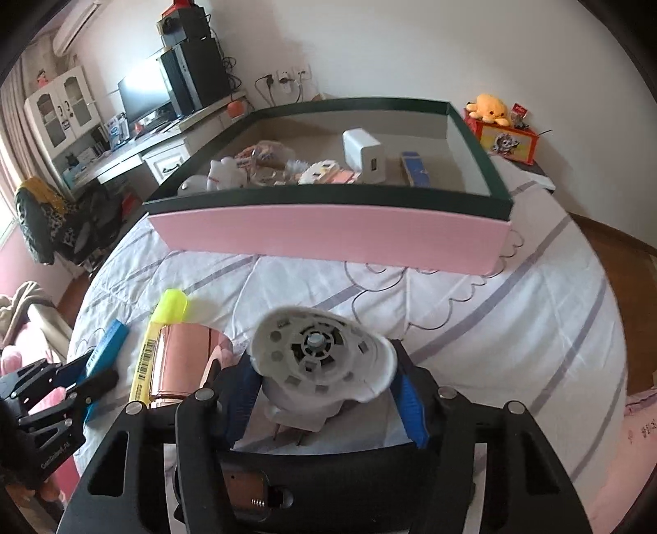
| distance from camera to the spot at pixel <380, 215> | 134 mm |
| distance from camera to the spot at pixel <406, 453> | 88 mm |
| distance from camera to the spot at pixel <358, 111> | 276 mm |
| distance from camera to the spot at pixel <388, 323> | 137 mm |
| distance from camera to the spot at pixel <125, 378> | 137 mm |
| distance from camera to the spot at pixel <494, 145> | 776 mm |
